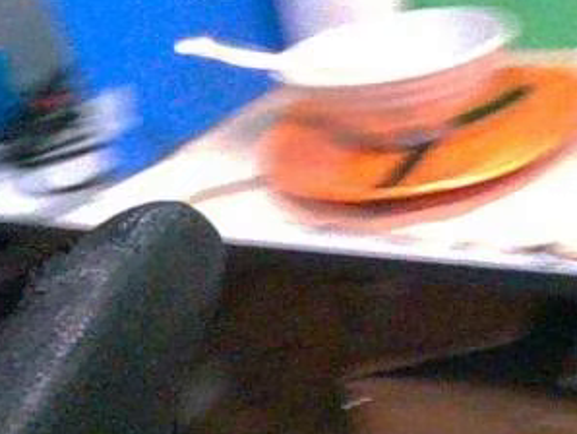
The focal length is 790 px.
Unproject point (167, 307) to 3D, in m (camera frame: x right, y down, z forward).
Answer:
(-0.012, 0.009, 0.085)

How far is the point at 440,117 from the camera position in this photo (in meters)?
0.479

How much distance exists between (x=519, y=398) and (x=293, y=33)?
0.361m

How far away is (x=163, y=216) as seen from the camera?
0.093 m

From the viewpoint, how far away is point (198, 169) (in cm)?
58.1

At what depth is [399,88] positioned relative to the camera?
45.2 cm

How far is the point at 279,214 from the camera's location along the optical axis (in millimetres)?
482

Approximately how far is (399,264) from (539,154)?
0.379 feet

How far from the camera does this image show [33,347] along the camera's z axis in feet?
0.230

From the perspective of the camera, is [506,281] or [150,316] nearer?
[150,316]

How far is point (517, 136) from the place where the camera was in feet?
1.616

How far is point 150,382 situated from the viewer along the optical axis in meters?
0.080

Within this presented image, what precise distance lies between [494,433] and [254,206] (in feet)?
0.815

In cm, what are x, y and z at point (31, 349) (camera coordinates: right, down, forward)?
(-2.1, 1.1, 7.0)

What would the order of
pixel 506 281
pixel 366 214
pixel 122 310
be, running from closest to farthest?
1. pixel 122 310
2. pixel 506 281
3. pixel 366 214

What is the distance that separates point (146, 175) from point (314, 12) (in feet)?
0.647

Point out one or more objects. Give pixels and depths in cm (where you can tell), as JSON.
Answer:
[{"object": "bowl", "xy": [395, 66]}, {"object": "orange plate", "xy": [432, 124], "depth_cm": 48.6}]
